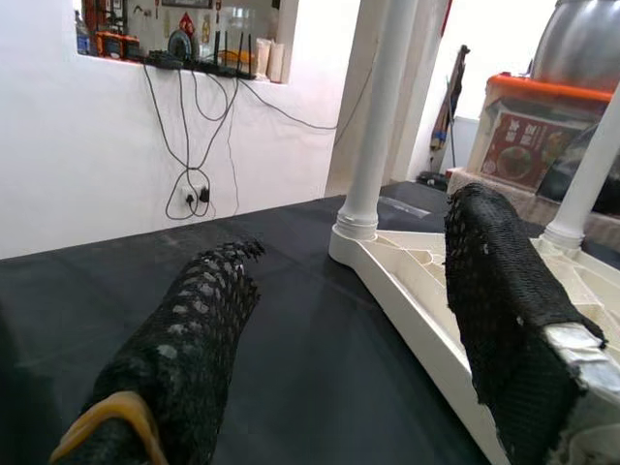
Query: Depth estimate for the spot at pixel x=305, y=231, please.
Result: roughly 52.3 centimetres
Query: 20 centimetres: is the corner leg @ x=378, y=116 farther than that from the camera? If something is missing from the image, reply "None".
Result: yes
